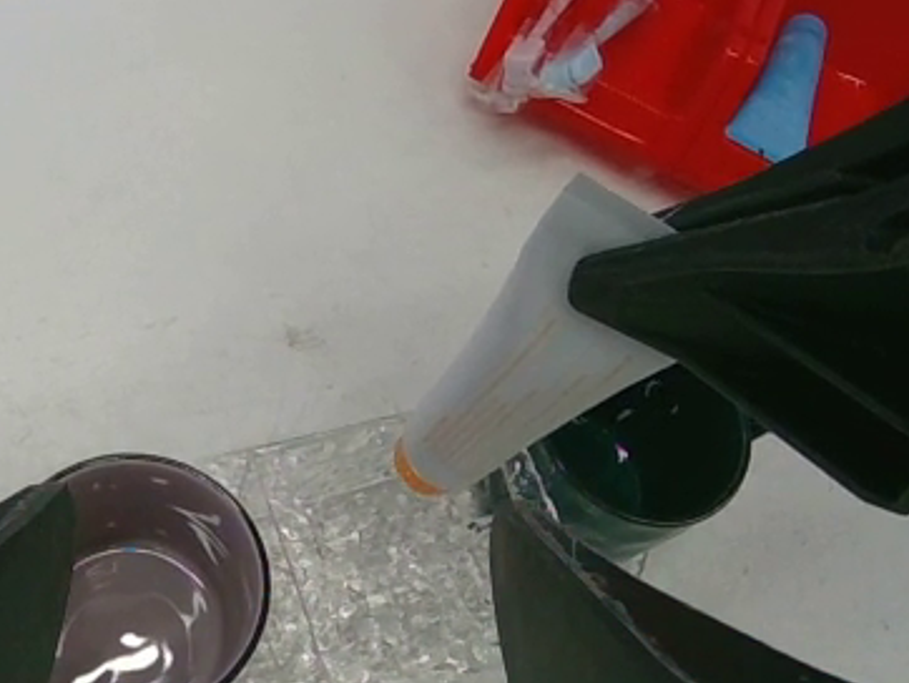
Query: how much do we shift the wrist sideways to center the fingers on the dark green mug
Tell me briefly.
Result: 155 millimetres right, more or less.
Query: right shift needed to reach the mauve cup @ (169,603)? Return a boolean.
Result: False
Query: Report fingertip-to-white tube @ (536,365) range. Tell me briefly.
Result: 117 millimetres from the fingertips.
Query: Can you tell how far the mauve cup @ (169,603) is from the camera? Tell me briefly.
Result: Roughly 391 millimetres.
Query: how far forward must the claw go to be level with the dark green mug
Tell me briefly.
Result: Approximately 179 millimetres.
